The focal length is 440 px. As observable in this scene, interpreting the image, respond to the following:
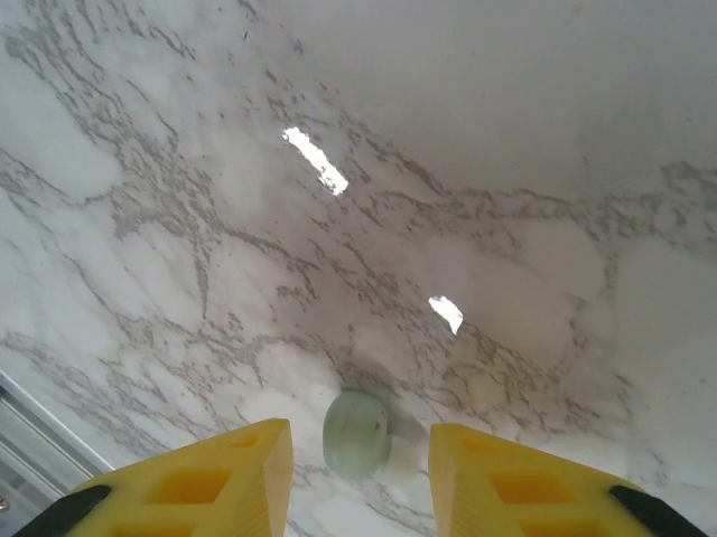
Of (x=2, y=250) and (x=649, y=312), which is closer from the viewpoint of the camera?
(x=649, y=312)

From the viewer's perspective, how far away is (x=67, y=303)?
123 mm

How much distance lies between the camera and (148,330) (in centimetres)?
11.8

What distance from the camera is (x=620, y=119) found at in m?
0.07

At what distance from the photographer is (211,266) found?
10.2 centimetres

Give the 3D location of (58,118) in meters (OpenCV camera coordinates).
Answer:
(-0.065, -0.033, 0.095)

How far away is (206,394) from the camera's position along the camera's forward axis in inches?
4.87

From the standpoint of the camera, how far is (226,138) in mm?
86

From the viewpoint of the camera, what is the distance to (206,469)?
0.07 meters

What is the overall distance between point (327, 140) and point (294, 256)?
0.03 m

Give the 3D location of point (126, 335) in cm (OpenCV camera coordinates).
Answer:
(-6.5, 1.8, 12.2)

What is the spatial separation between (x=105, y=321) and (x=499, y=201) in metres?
0.11

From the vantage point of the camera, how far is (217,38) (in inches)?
3.04

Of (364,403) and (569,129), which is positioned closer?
(569,129)

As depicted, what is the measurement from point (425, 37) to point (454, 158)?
1.9 cm

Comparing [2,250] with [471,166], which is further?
[2,250]

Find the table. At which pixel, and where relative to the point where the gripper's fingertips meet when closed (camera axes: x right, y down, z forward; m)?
[448,167], offset (0.015, -0.054, -0.017)
